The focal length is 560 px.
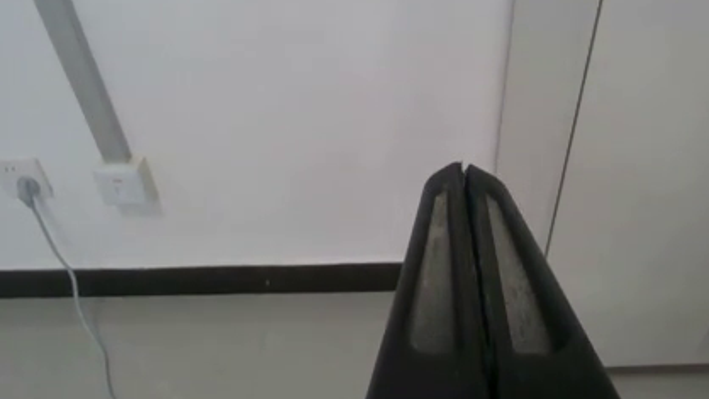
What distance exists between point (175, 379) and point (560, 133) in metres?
0.788

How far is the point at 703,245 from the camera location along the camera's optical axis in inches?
25.24

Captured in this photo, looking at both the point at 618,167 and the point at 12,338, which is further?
the point at 12,338

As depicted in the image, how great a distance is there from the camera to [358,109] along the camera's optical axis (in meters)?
0.866

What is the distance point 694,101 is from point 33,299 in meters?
1.171

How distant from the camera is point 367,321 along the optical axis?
1.055 m

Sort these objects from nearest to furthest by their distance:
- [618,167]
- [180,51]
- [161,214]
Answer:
[618,167], [180,51], [161,214]

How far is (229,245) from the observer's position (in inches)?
41.20

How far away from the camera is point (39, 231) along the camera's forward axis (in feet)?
3.374

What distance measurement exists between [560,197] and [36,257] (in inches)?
37.06

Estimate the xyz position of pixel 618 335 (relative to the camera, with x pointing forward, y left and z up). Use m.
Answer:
(0.760, -0.383, -0.198)

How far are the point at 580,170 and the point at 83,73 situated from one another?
2.261ft

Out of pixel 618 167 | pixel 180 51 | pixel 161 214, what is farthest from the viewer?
pixel 161 214

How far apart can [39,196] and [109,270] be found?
18.1cm

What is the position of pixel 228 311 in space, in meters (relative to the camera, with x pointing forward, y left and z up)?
(1.086, 0.240, -0.216)

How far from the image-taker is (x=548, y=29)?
57.4 centimetres

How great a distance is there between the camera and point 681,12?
45.6cm

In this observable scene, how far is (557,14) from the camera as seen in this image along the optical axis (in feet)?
1.772

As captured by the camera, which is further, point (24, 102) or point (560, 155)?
point (24, 102)

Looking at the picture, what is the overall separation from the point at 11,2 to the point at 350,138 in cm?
48.9

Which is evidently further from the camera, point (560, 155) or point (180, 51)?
point (180, 51)

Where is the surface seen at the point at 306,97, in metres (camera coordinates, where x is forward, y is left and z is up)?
(0.857, 0.072, 0.155)

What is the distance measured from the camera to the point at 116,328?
107.4cm
